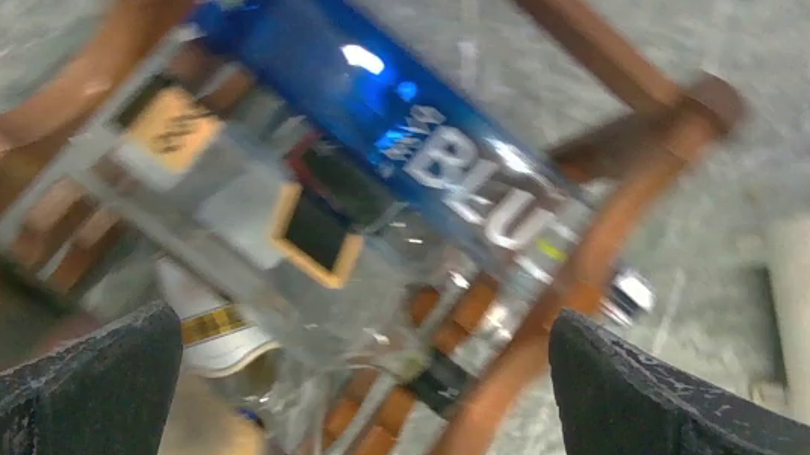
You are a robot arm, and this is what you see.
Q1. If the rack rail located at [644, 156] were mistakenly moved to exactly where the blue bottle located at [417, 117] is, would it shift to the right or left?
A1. left

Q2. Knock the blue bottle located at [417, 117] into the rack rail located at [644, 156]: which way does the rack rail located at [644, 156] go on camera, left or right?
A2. right

